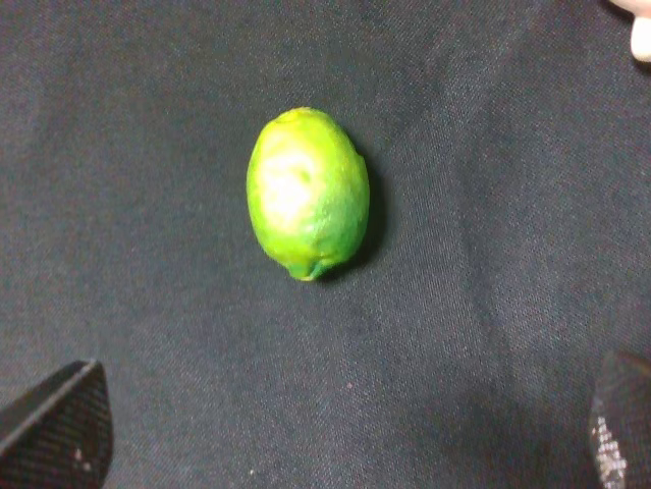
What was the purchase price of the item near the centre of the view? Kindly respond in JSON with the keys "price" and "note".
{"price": null, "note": "The price cannot be determined from the photo."}
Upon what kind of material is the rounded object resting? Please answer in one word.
Fabric
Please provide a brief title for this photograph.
Green Fruit on Dark Fabric
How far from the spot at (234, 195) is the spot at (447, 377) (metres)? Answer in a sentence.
They're about 0.157 m apart.
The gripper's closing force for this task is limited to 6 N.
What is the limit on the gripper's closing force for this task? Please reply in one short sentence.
The closing force is limited to 6 N.
